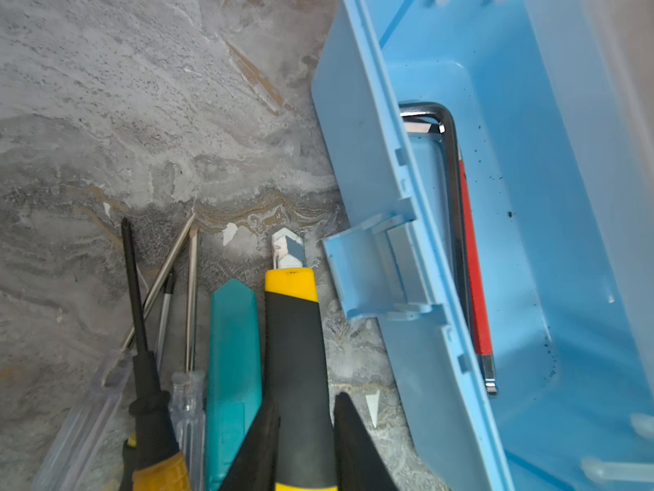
In this photo, does the black-shafted screwdriver at (142, 340) lie less than 30cm from the point the shot was taken from? Write 1 for yes and 0 for no.
=> 1
How far away does the spot at (61, 388) sit from the point where this was shot in cm? Digits only.
=> 11.8
Where in the image do you see a black-and-yellow utility knife, and how far from the camera (in cm)?
=> (295, 340), 14.7cm
Give me the range from the camera to the spot at (520, 124). [cm] Digits only.
=> 21.2
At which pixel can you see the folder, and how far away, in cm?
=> Folder not found.
Give me the range from the camera to the teal cutter at (234, 361). [cm] Digits only.
=> 13.8
